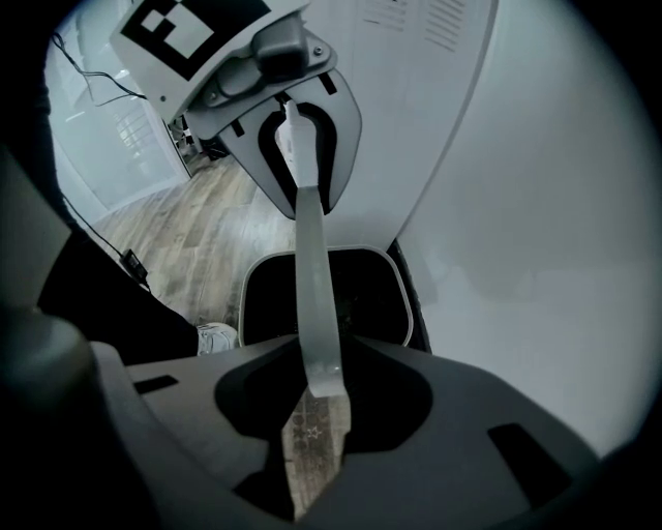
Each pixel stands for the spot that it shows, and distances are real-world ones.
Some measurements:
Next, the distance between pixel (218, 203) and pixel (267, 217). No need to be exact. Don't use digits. Three hundred thirty-five millimetres.
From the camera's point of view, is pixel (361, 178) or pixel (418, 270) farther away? Pixel (418, 270).
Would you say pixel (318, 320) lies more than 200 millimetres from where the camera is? Nope.
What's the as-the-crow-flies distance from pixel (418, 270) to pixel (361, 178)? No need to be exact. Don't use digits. Two hundred sixty-eight millimetres.
